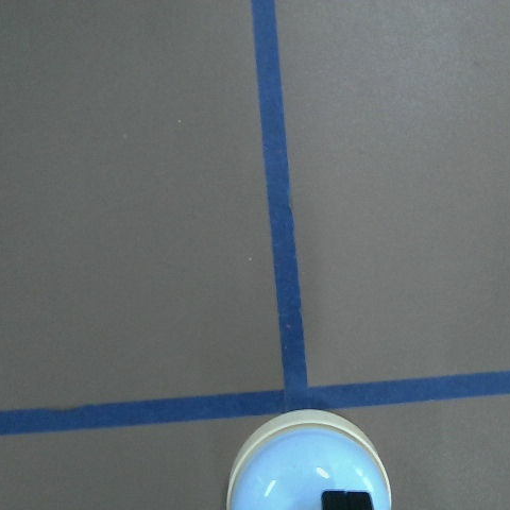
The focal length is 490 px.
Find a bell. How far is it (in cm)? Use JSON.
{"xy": [299, 463], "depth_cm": 17.8}
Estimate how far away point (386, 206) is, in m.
0.21
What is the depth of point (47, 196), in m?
0.20
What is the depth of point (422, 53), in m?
0.21
